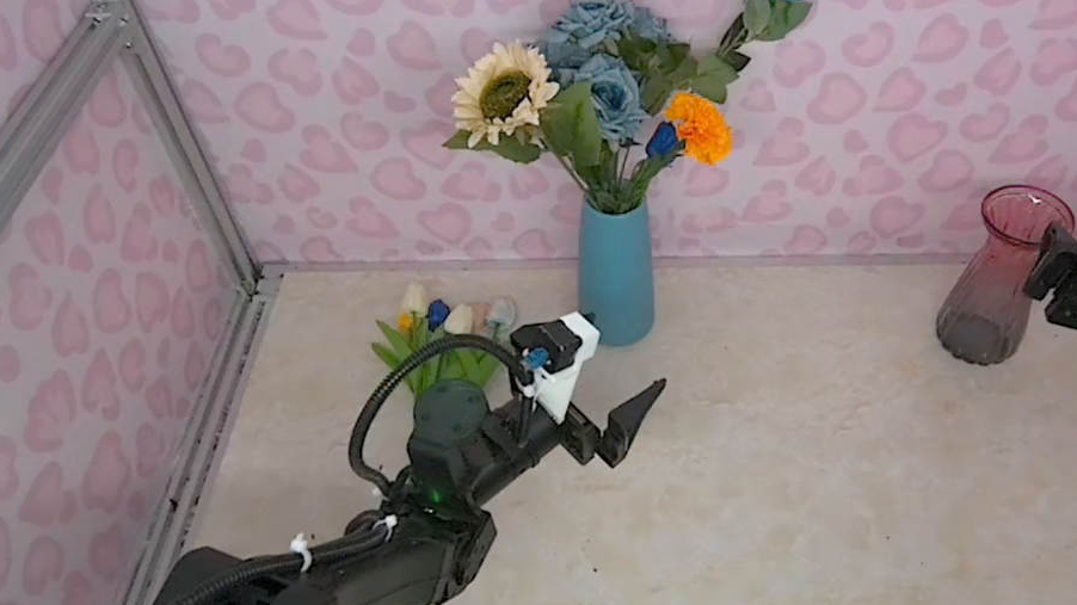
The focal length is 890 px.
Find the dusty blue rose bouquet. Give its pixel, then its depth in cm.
(623, 90), 88.8 cm
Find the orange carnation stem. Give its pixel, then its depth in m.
(705, 134), 0.869 m
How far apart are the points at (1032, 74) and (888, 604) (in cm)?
63.7
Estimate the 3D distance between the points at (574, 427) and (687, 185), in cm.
52.1
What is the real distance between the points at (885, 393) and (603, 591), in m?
0.43
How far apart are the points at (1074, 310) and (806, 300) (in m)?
0.44
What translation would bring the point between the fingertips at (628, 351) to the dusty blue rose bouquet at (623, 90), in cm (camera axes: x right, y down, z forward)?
-0.5, -25.9, 6.5
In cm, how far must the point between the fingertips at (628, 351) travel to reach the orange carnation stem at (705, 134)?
22.8
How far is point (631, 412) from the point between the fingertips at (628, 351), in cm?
8.3
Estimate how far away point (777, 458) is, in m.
1.03
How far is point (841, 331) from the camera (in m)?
1.16
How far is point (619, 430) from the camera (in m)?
0.75
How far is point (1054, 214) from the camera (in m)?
1.00
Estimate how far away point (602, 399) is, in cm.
108.4
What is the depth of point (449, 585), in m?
0.68
